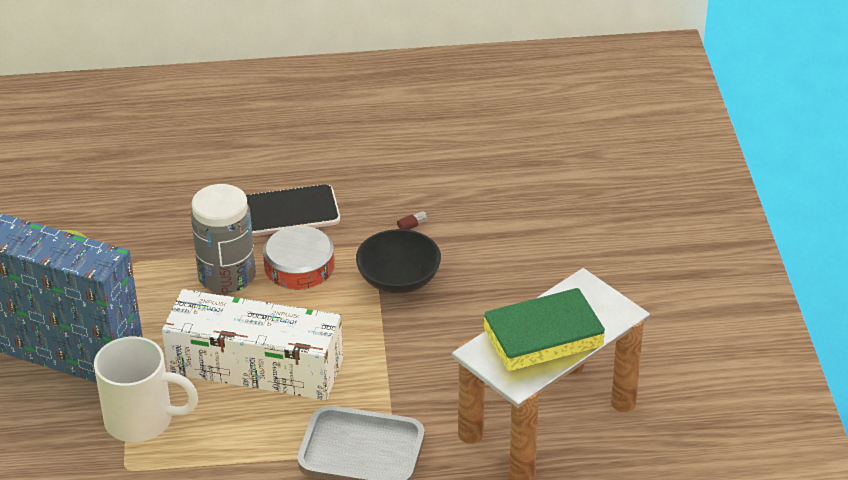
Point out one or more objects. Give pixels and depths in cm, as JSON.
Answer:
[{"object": "phone", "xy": [293, 209], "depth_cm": 235.6}, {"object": "can", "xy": [298, 257], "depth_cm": 224.6}]

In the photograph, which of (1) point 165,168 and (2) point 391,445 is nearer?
(2) point 391,445

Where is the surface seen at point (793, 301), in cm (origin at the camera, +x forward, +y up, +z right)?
(223.3, -7.3, 43.8)

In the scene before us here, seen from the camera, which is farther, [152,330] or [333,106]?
[333,106]

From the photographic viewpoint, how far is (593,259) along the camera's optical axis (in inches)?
90.26

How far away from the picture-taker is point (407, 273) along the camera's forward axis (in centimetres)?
226.9

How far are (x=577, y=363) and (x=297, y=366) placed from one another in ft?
1.061

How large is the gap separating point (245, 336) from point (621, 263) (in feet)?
1.591

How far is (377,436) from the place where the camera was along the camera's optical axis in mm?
2070

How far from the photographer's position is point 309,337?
2.092 metres

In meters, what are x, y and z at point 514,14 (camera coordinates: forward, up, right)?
(2.610, 0.312, 0.125)

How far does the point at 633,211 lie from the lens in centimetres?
236.0

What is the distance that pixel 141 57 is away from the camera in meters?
2.594

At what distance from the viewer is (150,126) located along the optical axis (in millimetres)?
2501

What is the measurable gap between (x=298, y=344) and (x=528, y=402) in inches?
11.44

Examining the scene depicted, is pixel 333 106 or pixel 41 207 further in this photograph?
pixel 333 106

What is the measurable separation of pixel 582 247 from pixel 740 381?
0.931 ft

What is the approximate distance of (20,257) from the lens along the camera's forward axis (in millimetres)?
2053
